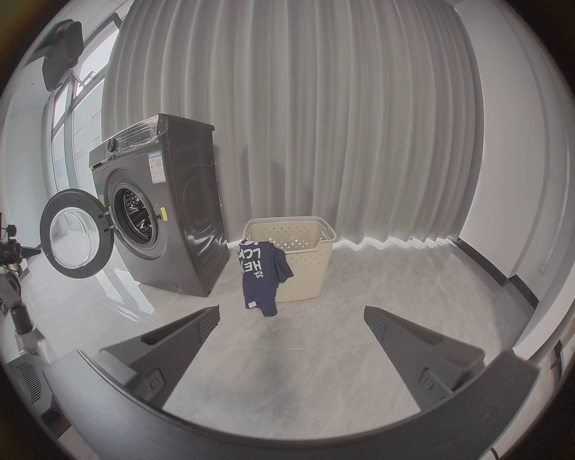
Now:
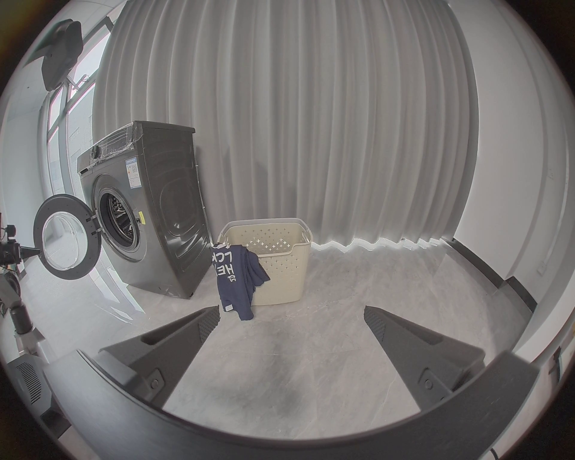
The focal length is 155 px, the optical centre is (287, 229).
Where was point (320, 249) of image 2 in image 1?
[333, 248]
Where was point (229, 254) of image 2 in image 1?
[257, 251]
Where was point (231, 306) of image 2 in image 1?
[254, 303]
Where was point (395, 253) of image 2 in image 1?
[404, 252]
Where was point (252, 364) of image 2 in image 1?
[277, 360]
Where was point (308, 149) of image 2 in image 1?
[324, 150]
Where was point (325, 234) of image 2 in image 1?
[339, 232]
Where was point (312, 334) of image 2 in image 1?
[333, 329]
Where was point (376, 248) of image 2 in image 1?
[386, 246]
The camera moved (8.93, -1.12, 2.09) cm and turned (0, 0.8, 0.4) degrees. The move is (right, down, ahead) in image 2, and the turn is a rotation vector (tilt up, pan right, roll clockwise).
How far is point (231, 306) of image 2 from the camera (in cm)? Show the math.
Match in image 1: (254, 303)
Lens distortion: too large to triangulate
Depth by eye ≈ 58.5 cm
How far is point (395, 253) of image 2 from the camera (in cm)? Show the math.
Match in image 1: (404, 252)
Lens distortion: too large to triangulate
Depth by eye ≈ 108.5 cm
